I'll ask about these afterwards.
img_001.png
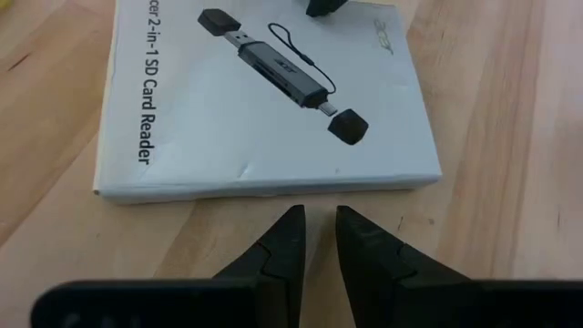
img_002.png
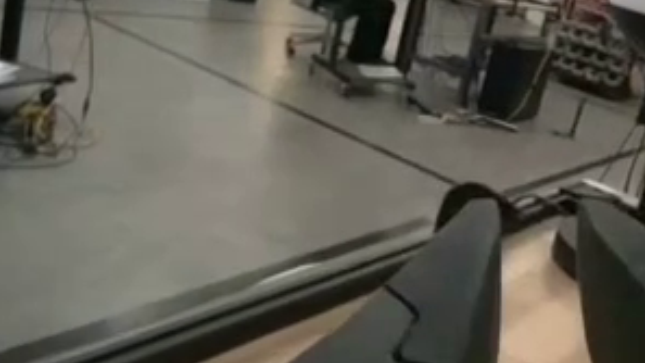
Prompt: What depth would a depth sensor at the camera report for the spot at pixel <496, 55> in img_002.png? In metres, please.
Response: 4.025 m

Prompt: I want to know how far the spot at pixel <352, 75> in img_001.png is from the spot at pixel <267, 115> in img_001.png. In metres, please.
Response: 0.039 m

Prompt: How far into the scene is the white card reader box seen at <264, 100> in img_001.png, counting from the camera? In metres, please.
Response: 0.104 m

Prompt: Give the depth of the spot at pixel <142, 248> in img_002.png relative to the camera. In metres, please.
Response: 2.210 m

